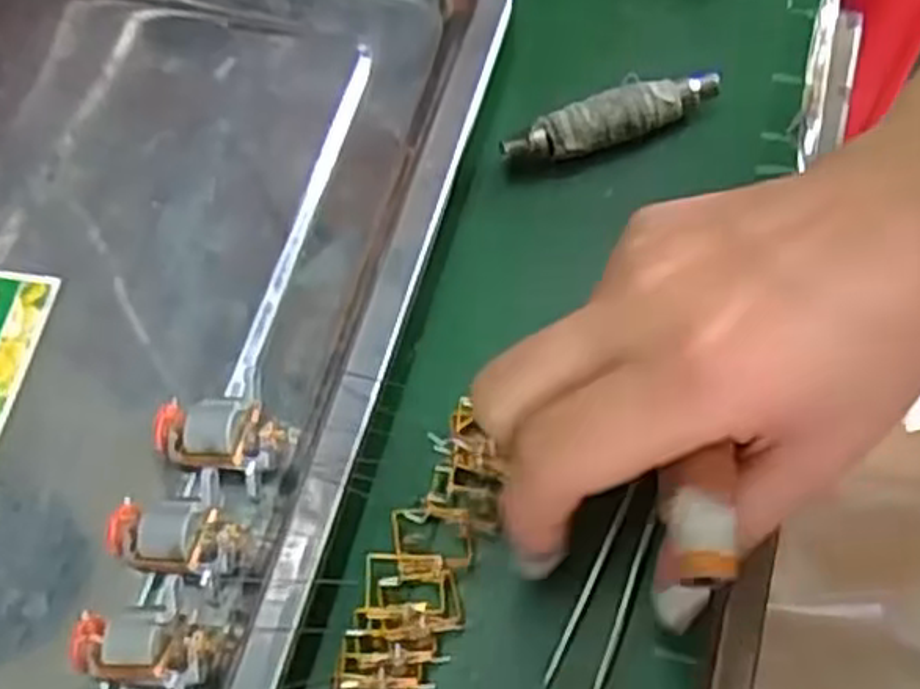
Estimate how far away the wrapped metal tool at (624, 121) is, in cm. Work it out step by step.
Opposite edges: (502, 159), (719, 80)
Physical size across the view ≈ 7.3 cm
Apparent size = √((719 − 502)² + (159 − 80)²) = 231 px
Focal length ≈ 1030 px
Depth = focal length × physical size ÷ apparent size = 1030 × 7.3 ÷ 231 = 32.5 cm
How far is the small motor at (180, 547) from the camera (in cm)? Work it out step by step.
Opposite edges: (108, 519), (254, 557)
Physical size across the view ≈ 4.0 cm
Apparent size = √((254 − 108)² + (557 − 519)²) = 151 px
Depth = focal length × physical size ÷ apparent size = 1030 × 4.0 ÷ 151 = 27.3 cm
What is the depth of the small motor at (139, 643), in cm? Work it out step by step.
Opposite edges: (69, 643), (227, 653)
Physical size across the view ≈ 4.0 cm
Apparent size = √((227 − 69)² + (653 − 643)²) = 158 px
Depth = focal length × physical size ÷ apparent size = 1030 × 4.0 ÷ 158 = 26.1 cm
